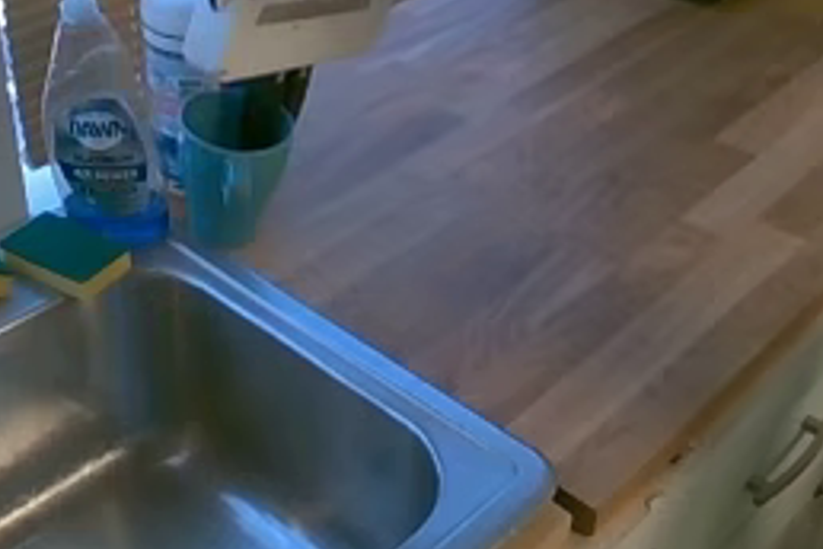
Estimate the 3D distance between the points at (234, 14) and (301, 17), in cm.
7.7
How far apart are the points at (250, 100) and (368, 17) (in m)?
0.114
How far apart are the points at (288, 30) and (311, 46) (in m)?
0.037
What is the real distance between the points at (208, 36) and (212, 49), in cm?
0.9
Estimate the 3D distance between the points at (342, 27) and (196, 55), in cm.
14.0
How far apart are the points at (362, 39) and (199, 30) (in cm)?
17.1
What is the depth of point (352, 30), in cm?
96.5
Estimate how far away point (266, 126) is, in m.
0.939
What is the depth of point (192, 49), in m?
0.859
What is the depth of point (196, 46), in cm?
85.7
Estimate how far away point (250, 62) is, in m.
0.875
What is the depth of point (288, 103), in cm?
95.1
